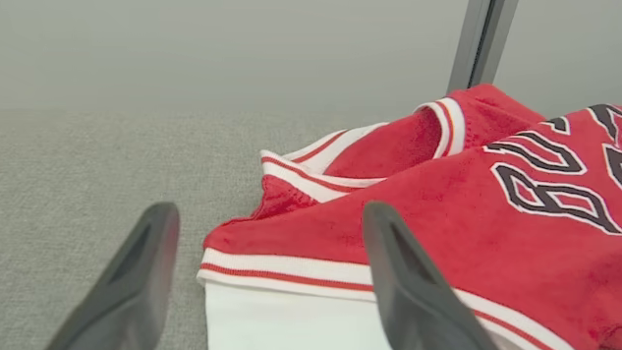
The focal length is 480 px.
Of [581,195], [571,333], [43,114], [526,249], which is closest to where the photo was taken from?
[571,333]

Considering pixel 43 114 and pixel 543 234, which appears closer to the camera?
pixel 543 234

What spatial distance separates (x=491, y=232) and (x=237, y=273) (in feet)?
0.413

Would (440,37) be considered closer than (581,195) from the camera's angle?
No

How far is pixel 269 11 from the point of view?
0.669 m

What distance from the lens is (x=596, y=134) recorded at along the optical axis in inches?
11.77

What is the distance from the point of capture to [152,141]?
0.366m

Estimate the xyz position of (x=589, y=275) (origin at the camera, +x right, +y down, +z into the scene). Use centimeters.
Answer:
(12.1, 4.4, 21.5)

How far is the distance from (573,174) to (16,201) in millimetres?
326

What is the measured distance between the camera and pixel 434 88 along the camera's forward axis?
73.8 cm

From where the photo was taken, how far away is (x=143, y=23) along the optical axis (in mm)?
671

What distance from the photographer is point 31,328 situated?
203 millimetres

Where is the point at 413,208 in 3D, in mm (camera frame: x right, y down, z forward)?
(50, 17, 243)

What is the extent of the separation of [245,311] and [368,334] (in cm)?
5.5

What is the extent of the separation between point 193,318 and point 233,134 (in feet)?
0.643

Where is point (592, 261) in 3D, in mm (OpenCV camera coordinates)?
(125, 39, 219)

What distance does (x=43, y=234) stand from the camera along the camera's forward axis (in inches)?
10.08

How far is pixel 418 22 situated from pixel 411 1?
31mm

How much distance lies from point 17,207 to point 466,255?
10.00 inches

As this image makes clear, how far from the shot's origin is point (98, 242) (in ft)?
0.825

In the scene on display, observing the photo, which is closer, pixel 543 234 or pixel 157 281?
pixel 157 281

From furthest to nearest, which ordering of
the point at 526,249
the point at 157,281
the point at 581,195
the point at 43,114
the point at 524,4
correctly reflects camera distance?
1. the point at 524,4
2. the point at 43,114
3. the point at 581,195
4. the point at 526,249
5. the point at 157,281

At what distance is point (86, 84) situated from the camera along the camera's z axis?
717mm
